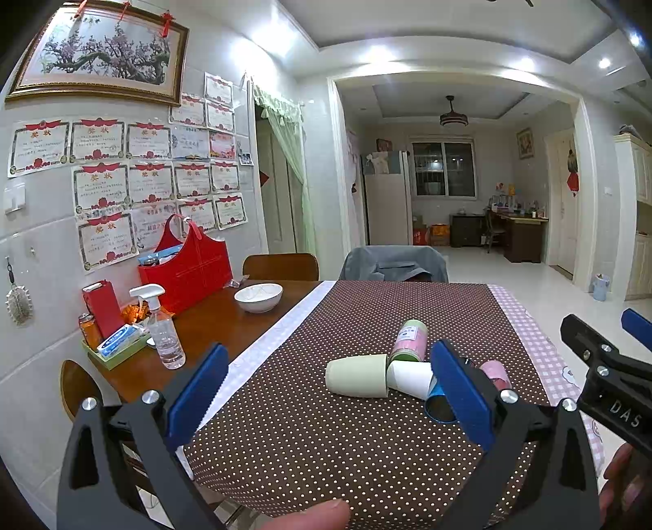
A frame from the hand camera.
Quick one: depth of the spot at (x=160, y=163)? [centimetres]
About 88.3cm.
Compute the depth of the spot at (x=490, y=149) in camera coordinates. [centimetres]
About 382.9cm.
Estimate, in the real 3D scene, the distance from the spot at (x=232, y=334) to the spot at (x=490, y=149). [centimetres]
About 546.5cm.
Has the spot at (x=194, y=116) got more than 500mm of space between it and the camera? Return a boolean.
True
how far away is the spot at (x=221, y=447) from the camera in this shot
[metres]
About 0.300m.
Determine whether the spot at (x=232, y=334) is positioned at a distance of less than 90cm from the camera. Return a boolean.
True
